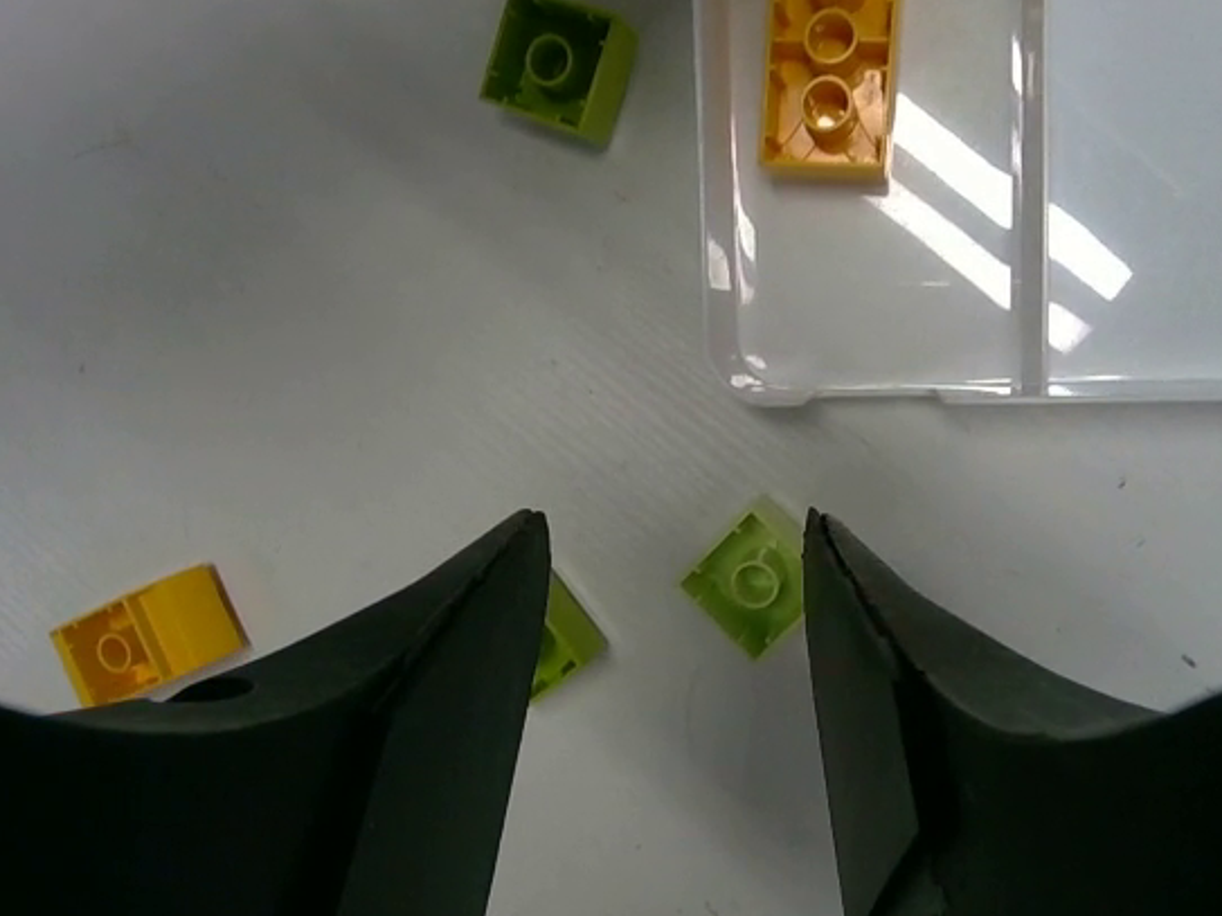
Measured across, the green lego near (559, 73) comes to 3.6 centimetres.
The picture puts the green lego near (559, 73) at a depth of 24.5 centimetres.
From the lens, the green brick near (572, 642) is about 25.6 centimetres away.
